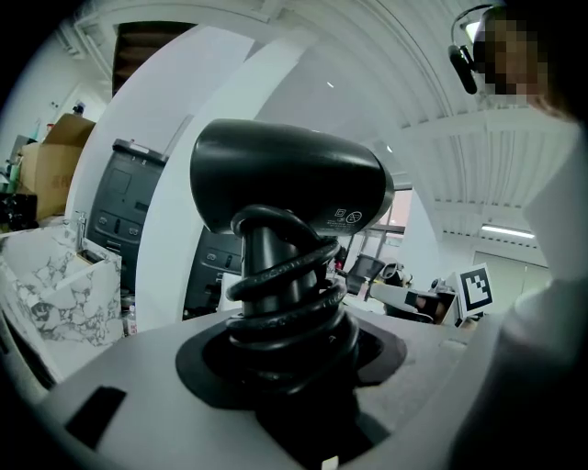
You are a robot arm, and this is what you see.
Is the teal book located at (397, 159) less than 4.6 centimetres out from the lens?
can't see any teal book
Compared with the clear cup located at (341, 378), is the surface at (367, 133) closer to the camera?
no clear cup in this image
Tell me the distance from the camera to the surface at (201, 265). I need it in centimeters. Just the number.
77.0
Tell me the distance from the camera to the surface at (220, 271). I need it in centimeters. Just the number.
83.5
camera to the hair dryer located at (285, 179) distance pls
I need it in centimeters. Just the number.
7.7
